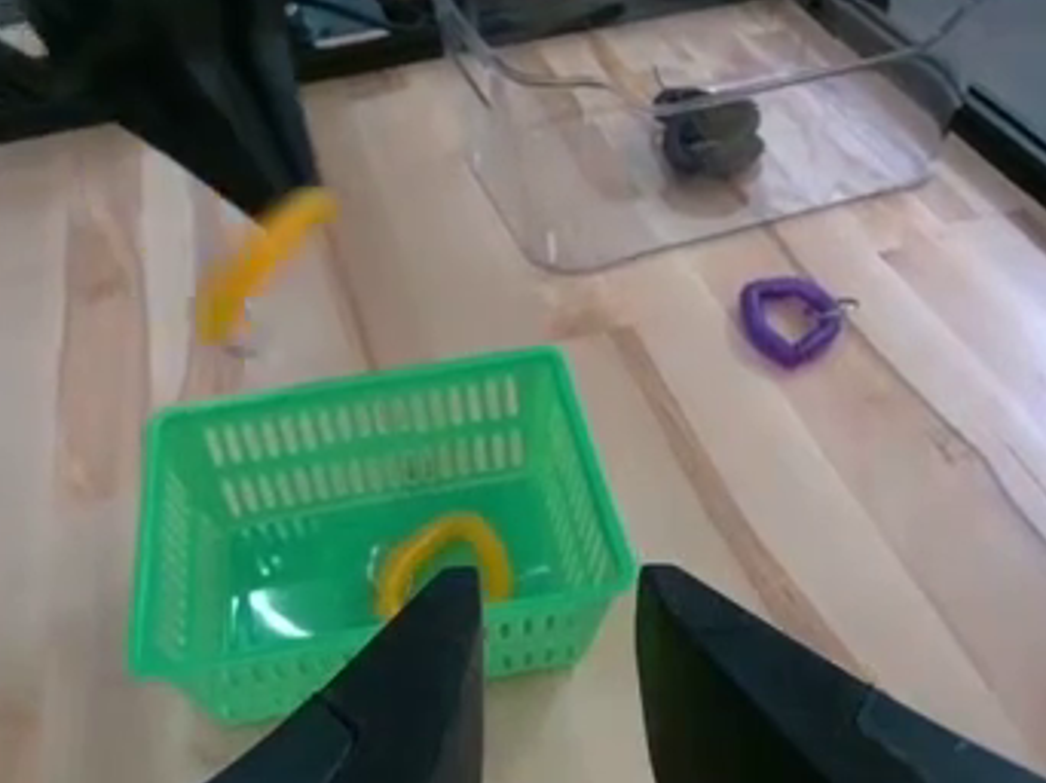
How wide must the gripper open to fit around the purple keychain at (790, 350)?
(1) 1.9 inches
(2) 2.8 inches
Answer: 1
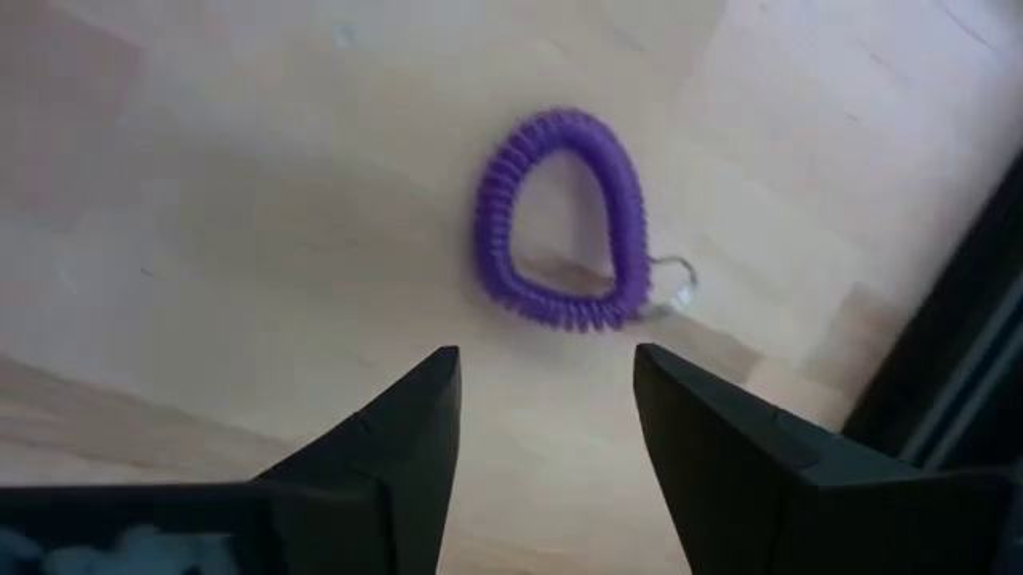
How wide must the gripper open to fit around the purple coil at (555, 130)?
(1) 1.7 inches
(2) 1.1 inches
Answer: 1
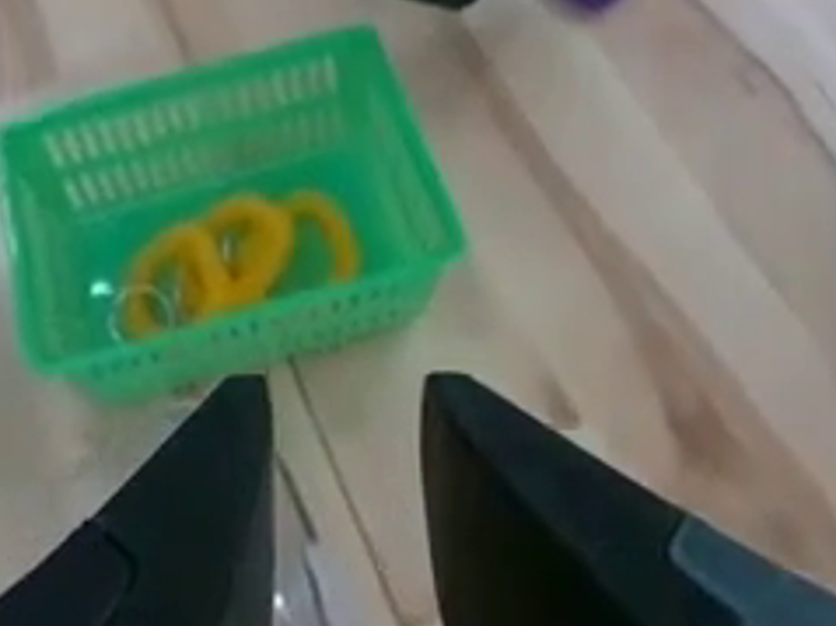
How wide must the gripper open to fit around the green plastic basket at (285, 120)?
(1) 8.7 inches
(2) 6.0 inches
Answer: 2
